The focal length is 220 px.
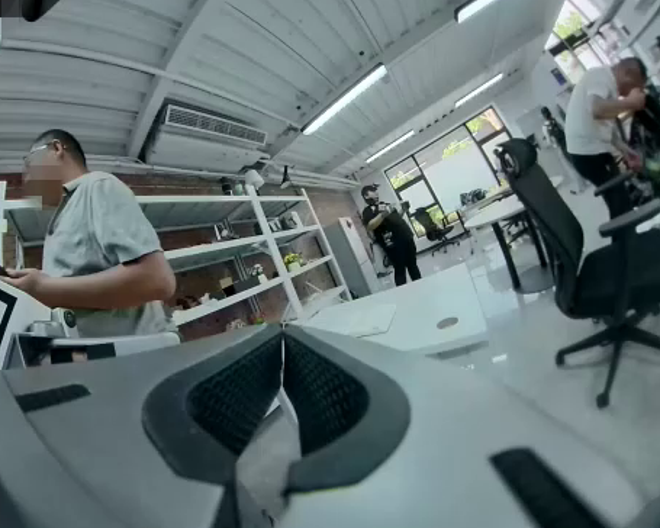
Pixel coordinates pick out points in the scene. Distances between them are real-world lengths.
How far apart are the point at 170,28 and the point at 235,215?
6.246ft

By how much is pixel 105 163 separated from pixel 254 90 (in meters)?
1.69

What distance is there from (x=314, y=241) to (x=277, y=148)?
170.4 centimetres

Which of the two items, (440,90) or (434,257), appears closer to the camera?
(440,90)

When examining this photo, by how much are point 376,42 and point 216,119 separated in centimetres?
196.7

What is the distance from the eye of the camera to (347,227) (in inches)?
146.19

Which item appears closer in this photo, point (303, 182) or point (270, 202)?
point (270, 202)

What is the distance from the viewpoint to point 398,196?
18.921 ft

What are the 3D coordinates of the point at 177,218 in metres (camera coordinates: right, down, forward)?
(-1.363, -0.375, 1.642)

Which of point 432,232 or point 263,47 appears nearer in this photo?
point 263,47

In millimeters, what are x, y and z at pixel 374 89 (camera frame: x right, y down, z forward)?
(764, -2444, 2580)

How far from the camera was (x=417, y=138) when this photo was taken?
505.2 centimetres

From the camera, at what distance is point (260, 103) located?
198.1 centimetres

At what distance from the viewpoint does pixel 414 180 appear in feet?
17.98

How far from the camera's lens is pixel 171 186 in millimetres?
1886

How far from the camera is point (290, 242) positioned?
10.673 ft

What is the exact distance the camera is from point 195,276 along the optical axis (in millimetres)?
1914

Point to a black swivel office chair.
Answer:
(607, 276)
